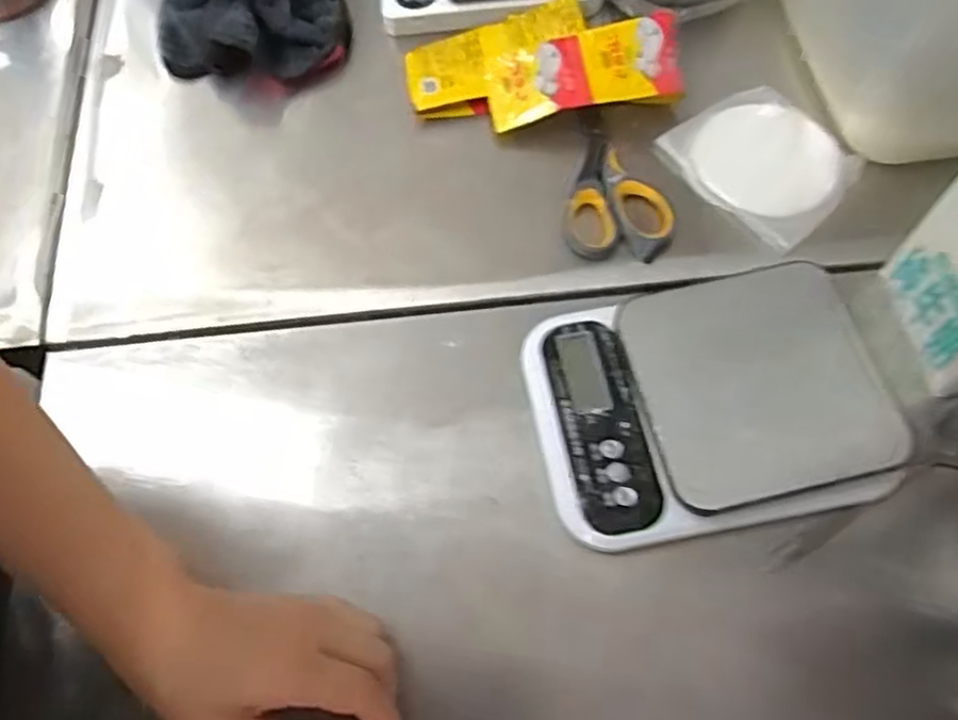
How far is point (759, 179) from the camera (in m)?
0.529
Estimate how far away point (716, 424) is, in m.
0.435
